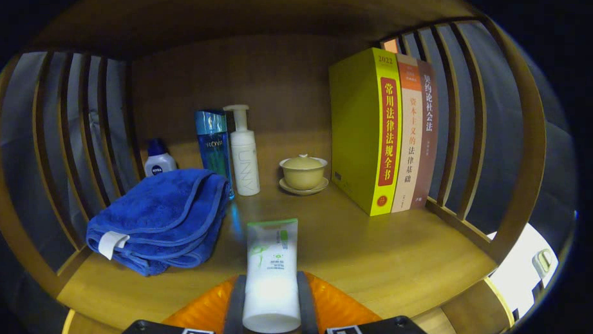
Question: Checking: how far is the yellow volume at pixel x=366, y=130 from my camera right now? Roughly is fine. Write numbers in words.
Answer: Two hundred ninety-nine millimetres.

Question: How much distance separates the camera from the folded blue towel at pixel x=160, y=218? Roughly is fine. Write numbers in words.
Answer: One hundred ninety-two millimetres.

Question: Guess how far the teal bottle at pixel x=214, y=146 is from the lens. Roughly is fine. Write numbers in words.
Answer: Three hundred thirty-three millimetres.

Question: Work out how far the small white bottle at pixel x=159, y=159 is from the camera's viewpoint. Roughly is fine. Write numbers in words.
Answer: Three hundred forty-three millimetres.

Question: how far away is the surface at x=151, y=251 from the camera in this shot
Roughly is fine. Write numbers in words.
Answer: One hundred sixty-one millimetres.

Question: Of the two, the white tube at pixel x=273, y=275 and the surface at x=407, y=131, which is closest to the camera?
Answer: The white tube at pixel x=273, y=275.

Question: please estimate depth for the surface at x=149, y=217
Roughly is fine. Write numbers in words.
Answer: One hundred eighty-nine millimetres.

Question: What's the camera's distance to the surface at x=201, y=281? Roughly is fine. Write numbers in words.
Answer: One hundred sixty-nine millimetres.

